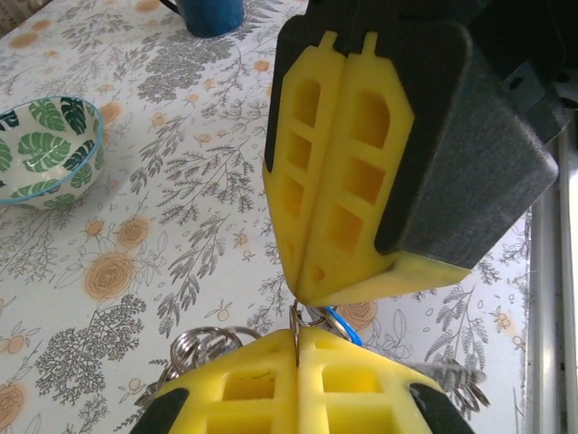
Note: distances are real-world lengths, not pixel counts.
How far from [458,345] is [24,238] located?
1.201ft

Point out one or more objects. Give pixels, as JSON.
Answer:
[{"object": "blue-headed metal key", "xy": [339, 323]}]

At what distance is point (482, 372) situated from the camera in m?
0.23

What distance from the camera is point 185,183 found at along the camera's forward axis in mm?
331

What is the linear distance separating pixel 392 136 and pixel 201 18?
46.6cm

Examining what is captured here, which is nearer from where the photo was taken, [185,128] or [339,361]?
[339,361]

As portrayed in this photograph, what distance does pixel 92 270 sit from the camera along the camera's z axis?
28.9 centimetres

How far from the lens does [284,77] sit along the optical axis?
0.09 metres

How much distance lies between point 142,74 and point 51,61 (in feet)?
0.48

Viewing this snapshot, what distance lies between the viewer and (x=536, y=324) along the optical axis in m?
0.24

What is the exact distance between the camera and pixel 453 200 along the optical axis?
6.4 cm

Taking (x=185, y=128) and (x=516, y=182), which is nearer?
(x=516, y=182)

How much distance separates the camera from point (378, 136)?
0.07m

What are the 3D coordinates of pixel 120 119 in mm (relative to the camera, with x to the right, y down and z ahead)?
(-191, -109, 389)

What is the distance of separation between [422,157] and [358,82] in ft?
0.07

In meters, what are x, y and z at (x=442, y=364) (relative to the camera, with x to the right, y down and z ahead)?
(0.099, 0.097, 0.230)

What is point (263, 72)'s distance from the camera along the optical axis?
0.41 metres
